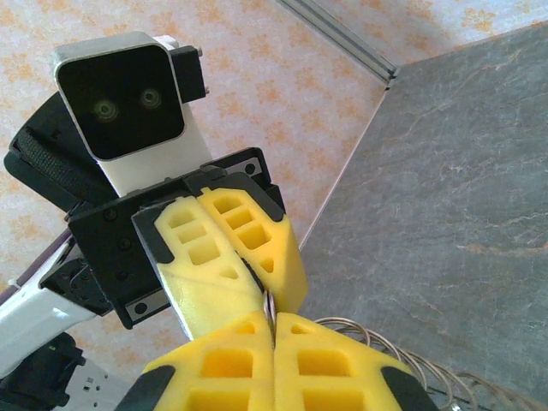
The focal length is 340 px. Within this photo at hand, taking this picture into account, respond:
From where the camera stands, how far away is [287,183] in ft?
2.655

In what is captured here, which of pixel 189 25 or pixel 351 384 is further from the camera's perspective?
pixel 189 25

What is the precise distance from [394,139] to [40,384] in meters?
0.638

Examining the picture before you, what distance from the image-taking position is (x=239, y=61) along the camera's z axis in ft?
2.354

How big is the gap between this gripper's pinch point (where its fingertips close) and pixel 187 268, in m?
0.036

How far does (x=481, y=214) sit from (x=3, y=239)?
851 millimetres

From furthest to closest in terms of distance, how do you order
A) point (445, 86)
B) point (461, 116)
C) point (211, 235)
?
point (445, 86), point (461, 116), point (211, 235)

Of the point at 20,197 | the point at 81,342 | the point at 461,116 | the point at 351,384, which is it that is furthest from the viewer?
the point at 81,342

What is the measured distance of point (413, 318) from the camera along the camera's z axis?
412 millimetres

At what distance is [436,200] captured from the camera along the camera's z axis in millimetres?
466

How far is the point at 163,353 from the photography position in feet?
2.695

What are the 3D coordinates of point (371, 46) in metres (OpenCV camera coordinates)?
(0.210, -0.350, 0.747)

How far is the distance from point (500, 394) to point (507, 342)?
0.048 meters

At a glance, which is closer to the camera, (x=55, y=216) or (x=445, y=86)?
(x=445, y=86)

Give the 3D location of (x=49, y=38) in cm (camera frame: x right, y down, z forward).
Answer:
(-42.7, -30.7, 62.1)

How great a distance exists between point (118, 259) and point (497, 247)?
375 millimetres

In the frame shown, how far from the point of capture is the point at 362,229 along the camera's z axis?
583 millimetres

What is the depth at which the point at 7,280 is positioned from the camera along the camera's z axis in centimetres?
69.5

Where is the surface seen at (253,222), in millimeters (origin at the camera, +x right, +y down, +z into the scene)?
(-9, 7, 126)

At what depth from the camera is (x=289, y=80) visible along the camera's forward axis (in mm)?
755

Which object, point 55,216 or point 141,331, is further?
point 141,331

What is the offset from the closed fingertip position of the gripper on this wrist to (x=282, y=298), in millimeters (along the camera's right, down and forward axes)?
(1, -6, 10)

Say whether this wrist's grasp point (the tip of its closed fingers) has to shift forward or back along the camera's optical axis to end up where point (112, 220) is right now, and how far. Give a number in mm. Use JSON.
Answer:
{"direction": "forward", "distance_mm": 52}

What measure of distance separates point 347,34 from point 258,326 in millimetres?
783

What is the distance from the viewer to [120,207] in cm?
14.5

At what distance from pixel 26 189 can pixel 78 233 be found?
674mm

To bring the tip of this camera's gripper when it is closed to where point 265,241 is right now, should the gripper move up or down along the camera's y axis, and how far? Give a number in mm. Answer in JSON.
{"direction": "up", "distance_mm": 21}
